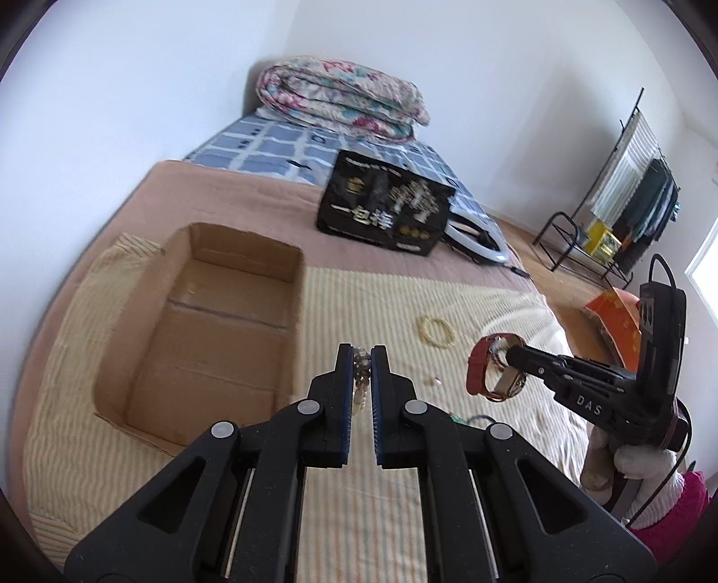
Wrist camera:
1. Hey, which is nearer the camera, point [188, 293] or point [326, 291]?
Point [188, 293]
2. What distance is point [421, 167] from the camera at?
110.3 cm
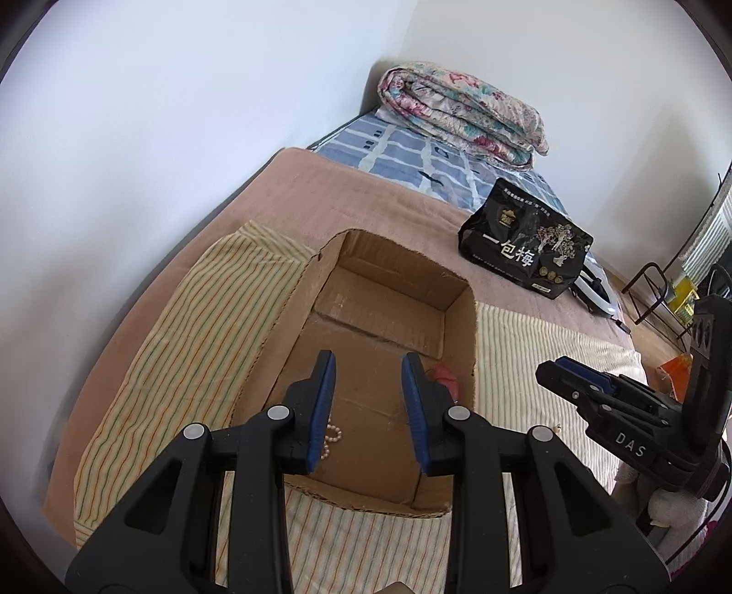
3. Hey, which is nearer the camera, point [462, 189] or point [410, 111]?
Point [462, 189]
4. What distance is point [465, 302] from the camera at?
31.2 cm
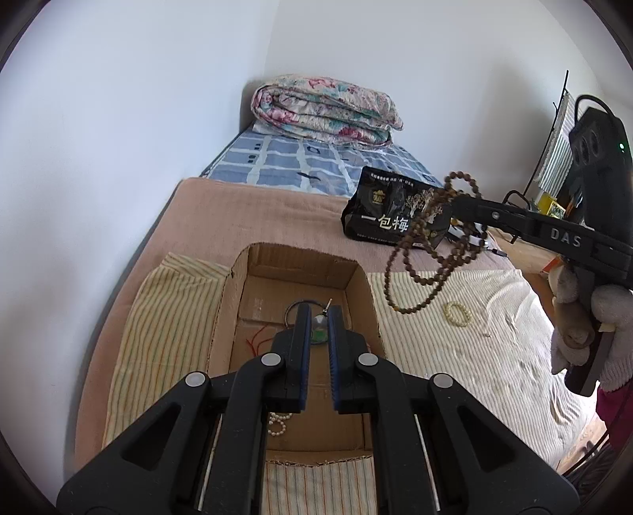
5. Hey, which is nearer the camera, point [525, 256] or point [152, 77]?
Point [152, 77]
6. What distance is point [477, 408] from the camera at?
4.6 cm
